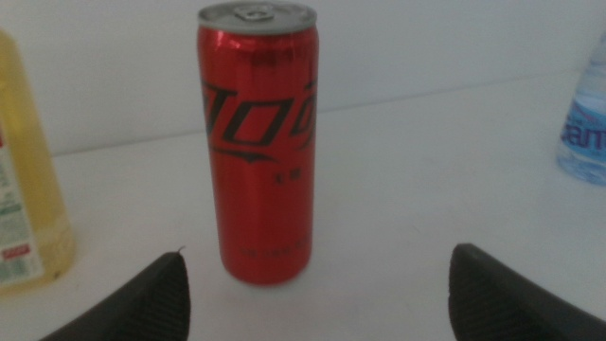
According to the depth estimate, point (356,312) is 246 mm from the camera.
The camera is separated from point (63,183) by 347 mm.
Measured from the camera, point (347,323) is 237 mm away.
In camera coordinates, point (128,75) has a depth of 394 mm.
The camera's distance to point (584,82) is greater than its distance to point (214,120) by 149 mm.
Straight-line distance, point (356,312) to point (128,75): 294 mm.
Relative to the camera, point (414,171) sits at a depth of 389 mm.
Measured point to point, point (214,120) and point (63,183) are 217 mm apart.
